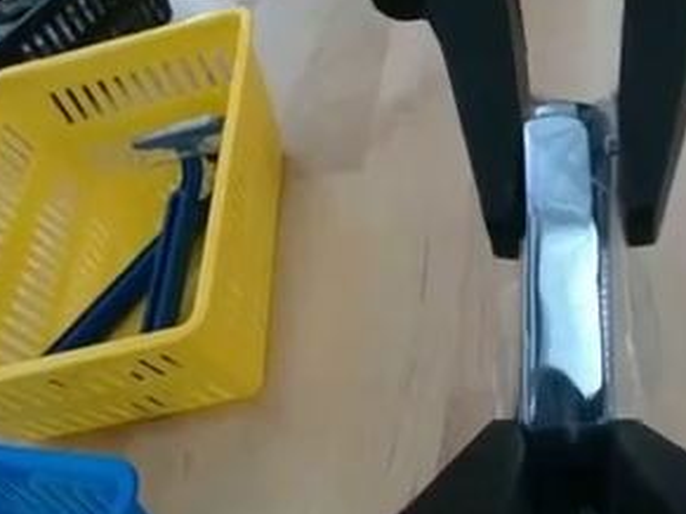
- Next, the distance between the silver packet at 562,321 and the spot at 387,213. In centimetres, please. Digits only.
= 19.8
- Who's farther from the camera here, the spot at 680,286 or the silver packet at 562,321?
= spot at 680,286
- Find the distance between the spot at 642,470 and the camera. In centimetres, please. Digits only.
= 7.9
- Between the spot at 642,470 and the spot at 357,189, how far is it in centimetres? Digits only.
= 23.8
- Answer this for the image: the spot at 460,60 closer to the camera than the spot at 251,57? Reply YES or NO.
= YES
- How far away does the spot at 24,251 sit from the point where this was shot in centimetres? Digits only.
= 31.7
